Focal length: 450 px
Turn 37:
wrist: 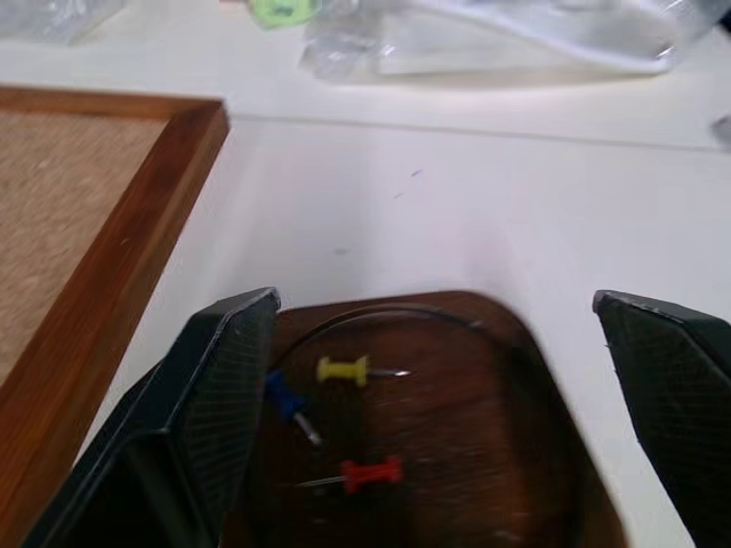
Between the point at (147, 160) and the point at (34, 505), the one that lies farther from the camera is the point at (147, 160).
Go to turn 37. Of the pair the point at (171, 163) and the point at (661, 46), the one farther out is the point at (661, 46).
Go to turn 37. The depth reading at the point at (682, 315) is 0.075 m.
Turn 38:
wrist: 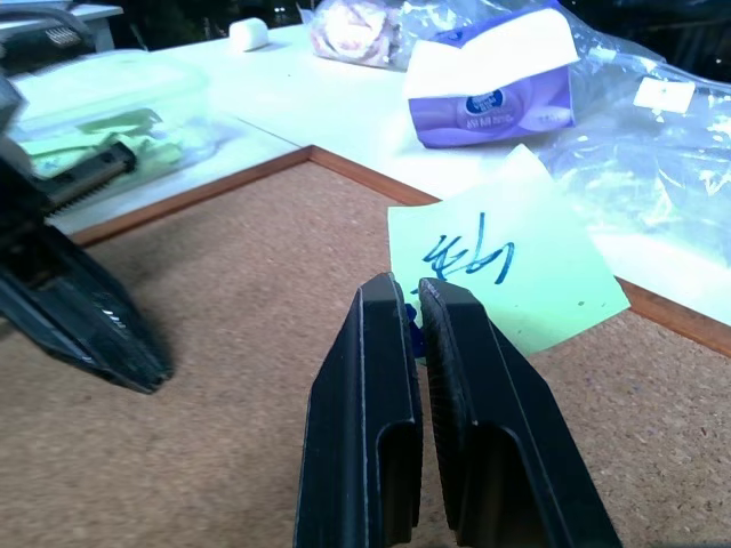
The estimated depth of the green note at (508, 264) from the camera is 0.113 m.
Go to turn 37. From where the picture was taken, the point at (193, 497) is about 0.060 m away.
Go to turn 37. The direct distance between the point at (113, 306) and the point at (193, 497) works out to 0.097 m.
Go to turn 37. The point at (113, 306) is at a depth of 0.139 m.
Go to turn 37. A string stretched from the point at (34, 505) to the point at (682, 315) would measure 0.144 m.
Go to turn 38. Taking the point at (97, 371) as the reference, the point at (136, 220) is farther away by 0.103 m.
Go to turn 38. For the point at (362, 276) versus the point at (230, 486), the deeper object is the point at (362, 276).
